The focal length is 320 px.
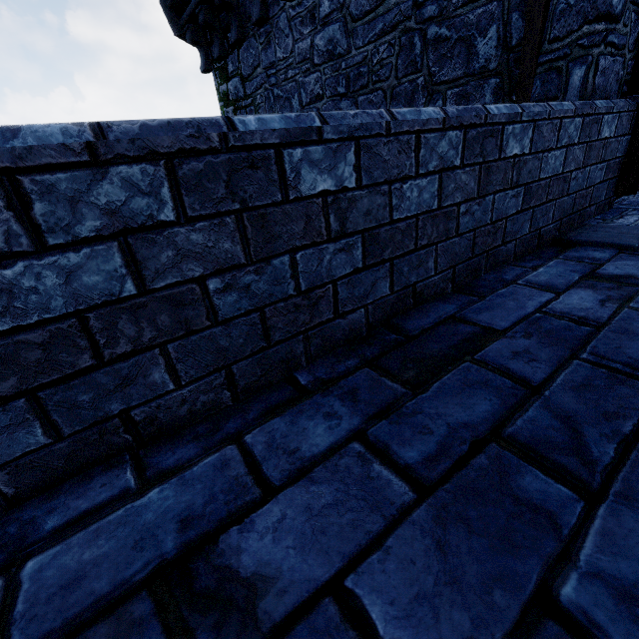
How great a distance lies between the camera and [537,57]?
270cm

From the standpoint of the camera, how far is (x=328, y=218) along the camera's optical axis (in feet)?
4.41

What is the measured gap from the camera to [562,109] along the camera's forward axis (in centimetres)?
218

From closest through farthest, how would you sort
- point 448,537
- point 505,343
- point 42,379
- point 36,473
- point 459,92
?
point 448,537 < point 42,379 < point 36,473 < point 505,343 < point 459,92

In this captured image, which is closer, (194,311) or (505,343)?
(194,311)

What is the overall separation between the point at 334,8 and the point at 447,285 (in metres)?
4.71

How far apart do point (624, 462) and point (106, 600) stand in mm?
1387

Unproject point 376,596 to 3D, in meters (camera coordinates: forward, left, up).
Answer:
(0.70, -0.13, -0.61)

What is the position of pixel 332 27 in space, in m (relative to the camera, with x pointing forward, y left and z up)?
(4.50, -0.19, 4.12)

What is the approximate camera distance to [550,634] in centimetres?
62

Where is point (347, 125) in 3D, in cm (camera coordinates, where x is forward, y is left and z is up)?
(126, -11, 77)

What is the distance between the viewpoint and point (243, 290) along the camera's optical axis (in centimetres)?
121

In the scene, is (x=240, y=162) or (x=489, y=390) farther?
(x=489, y=390)

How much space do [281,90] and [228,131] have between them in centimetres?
612

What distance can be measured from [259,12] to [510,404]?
714cm

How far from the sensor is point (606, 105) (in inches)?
101

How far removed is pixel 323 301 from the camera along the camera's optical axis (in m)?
1.46

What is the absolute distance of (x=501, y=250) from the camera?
2.28 metres

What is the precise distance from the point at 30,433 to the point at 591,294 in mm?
2623

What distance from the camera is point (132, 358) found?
1.06 m

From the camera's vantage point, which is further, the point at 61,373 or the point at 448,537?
the point at 61,373

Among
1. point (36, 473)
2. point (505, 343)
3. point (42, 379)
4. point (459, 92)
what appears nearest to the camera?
point (42, 379)

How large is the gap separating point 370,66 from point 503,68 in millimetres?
1845
